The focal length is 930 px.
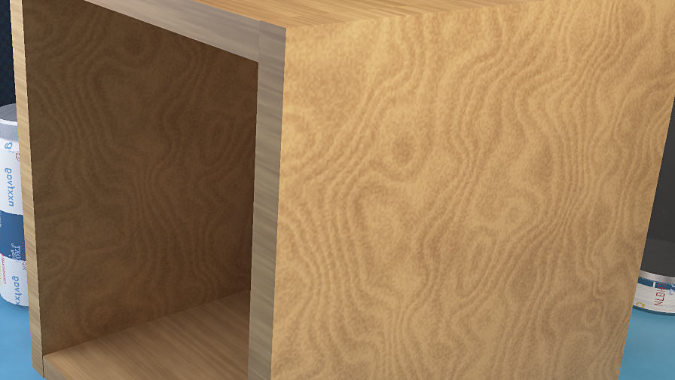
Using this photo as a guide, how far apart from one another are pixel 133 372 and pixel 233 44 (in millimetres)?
296

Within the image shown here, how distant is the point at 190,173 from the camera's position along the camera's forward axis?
649 millimetres

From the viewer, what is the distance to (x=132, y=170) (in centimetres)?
61.6

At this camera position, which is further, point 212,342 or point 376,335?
point 212,342

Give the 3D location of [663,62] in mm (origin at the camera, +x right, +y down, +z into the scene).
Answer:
(195, -76, 558)

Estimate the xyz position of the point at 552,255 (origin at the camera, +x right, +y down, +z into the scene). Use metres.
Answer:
(0.125, 0.038, 0.542)

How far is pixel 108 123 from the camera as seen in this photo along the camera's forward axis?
0.593 meters

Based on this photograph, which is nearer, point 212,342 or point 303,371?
point 303,371

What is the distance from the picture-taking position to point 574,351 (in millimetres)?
597

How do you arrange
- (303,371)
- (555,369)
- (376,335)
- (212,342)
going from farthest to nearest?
(212,342)
(555,369)
(376,335)
(303,371)

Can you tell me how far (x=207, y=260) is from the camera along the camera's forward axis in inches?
26.96

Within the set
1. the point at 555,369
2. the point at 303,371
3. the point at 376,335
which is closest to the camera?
the point at 303,371

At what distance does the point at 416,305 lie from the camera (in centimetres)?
46.8

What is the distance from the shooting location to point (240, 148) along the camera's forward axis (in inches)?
26.49

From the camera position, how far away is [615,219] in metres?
0.579

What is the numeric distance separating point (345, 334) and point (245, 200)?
270 mm

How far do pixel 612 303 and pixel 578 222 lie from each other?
92mm

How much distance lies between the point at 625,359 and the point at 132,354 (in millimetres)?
358

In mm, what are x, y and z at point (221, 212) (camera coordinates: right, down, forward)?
(-85, 17, 679)

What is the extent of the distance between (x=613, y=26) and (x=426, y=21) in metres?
0.152

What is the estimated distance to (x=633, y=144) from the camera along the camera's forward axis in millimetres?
564

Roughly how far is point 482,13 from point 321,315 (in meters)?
0.158

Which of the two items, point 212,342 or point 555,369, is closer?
point 555,369
